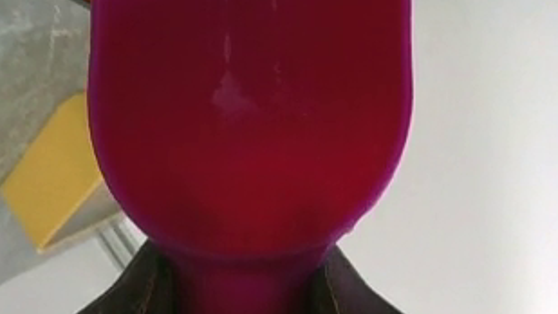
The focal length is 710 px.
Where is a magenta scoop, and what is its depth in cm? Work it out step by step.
Location: (248, 17)
Opposite edges: (93, 142), (405, 142)
Size in the image = 405 - 93 = 312 px
Physical size ≈ 4.9 cm
Distance = focal length × physical size / size in the image = 710 × 4.9 / 312 = 11.2 cm
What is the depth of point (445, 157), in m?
0.614
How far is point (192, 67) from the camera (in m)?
0.107
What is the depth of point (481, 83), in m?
0.576
